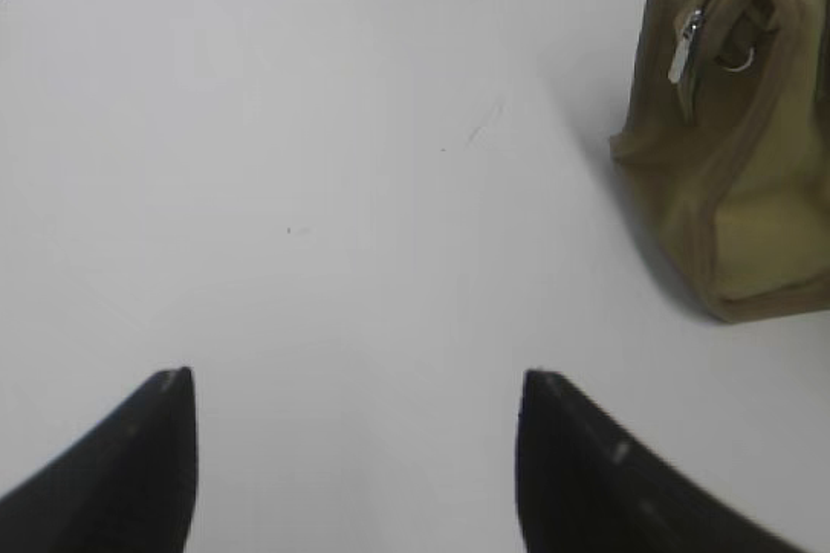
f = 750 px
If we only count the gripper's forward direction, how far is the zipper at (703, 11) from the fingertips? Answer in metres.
Roughly 0.277 m.
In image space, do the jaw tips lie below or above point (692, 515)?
In the photo, the jaw tips are above point (692, 515).
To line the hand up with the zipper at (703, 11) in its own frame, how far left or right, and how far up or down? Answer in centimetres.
Go 17.0 cm right and 3.7 cm up.
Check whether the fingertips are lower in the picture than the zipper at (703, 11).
Yes.
